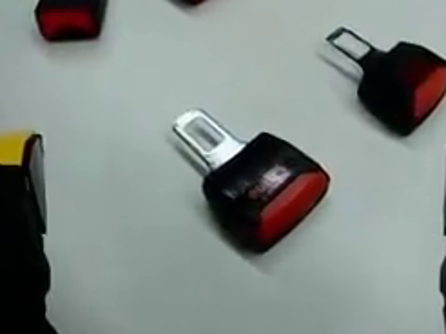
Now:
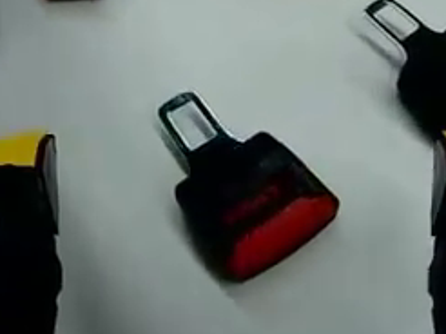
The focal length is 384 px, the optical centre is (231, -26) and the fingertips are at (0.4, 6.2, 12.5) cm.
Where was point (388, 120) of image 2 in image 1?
[354, 119]
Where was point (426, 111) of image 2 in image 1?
[384, 111]
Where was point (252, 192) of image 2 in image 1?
[263, 177]
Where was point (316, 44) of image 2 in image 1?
[291, 68]
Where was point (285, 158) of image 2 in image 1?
[286, 150]
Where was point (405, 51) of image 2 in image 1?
[361, 68]
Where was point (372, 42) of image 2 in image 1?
[334, 64]
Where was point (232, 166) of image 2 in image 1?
[242, 161]
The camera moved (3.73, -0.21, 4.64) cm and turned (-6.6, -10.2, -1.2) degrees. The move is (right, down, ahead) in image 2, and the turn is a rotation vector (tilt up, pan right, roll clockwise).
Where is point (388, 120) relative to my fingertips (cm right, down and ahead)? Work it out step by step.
In image 1: (354, 119)
Lens distortion: too large to triangulate
Depth ≈ 15.9 cm
Right of the camera ≈ 7.3 cm
Down from the camera ≈ 6.8 cm
Offset = (right, down, depth) - fingertips = (7.3, 6.8, 15.9) - (0.4, 6.2, 12.5) = (6.9, 0.6, 3.4) cm
Between the fingers? no
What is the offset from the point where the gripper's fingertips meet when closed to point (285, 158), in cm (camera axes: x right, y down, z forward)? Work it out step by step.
In image 1: (286, 150)
Lens distortion: noticeable, but triangulation still works here
Corrected for the turn = (286, 150) rotated by (6.6, 10.2, 1.2) degrees = (351, 107)
Parallax in x = 351 - 285 = 66 px
Pixels from centre = 351 - 231 = 120 px
Depth = (focal length · move right - pixels from centre · move ahead) / parallax = (384 · 3.73 - 120 · 4.64) / 66 = (1432.32 - 556.8) / 66 = 875.52 / 66 = 13.3 cm
Right of the camera ≈ 2.0 cm
Down from the camera ≈ 7.0 cm
Offset = (right, down, depth) - fingertips = (2.0, 7.0, 13.3) - (0.4, 6.2, 12.5) = (1.6, 0.8, 0.8) cm
Between the fingers? maybe
